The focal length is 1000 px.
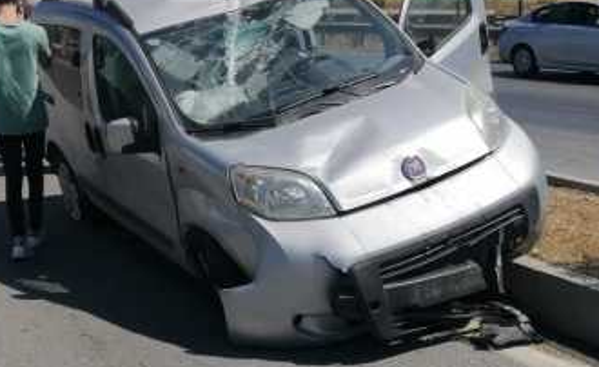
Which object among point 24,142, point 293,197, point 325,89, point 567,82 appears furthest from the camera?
point 567,82

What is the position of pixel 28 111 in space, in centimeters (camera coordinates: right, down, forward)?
(-174, -46, 627)

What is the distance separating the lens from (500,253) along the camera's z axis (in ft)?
16.0

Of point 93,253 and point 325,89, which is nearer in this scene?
point 325,89

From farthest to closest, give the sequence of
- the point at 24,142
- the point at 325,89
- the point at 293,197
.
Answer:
the point at 24,142, the point at 325,89, the point at 293,197

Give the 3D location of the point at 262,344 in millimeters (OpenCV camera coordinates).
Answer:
(-178, 756, 4753)

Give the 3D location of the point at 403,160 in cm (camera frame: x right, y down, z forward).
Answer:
(49, -11, 474)

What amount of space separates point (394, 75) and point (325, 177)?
1.23 metres

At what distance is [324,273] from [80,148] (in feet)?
9.65

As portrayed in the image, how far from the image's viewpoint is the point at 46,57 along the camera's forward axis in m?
6.55

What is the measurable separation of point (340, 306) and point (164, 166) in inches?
54.4

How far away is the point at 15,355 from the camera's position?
4848mm

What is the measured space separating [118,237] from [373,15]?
2.48 m

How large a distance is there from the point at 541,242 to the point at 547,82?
42.4 ft

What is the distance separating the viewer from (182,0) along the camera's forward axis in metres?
5.85

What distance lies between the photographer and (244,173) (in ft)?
15.4

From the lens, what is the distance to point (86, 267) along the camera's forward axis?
20.9 feet

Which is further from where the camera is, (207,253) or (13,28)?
(13,28)

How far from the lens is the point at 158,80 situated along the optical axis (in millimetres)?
5388

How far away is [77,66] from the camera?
6616 mm

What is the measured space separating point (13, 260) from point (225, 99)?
219cm

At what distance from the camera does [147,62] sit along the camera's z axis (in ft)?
18.0

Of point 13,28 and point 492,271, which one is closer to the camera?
point 492,271
